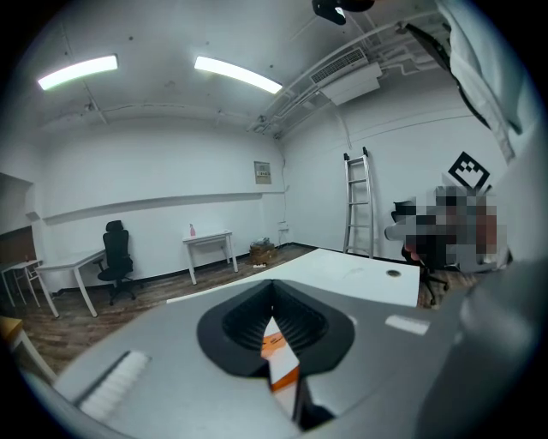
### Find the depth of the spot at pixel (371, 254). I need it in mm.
1474 millimetres from the camera.

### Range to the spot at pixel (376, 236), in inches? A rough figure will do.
It's 64 inches away.

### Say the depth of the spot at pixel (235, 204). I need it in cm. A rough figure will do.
The camera is 240 centimetres from the spot at pixel (235, 204).

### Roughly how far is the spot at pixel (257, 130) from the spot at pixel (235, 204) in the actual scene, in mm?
My estimate is 1666 millimetres.

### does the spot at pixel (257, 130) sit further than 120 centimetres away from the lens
yes

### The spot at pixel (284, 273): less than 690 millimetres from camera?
yes

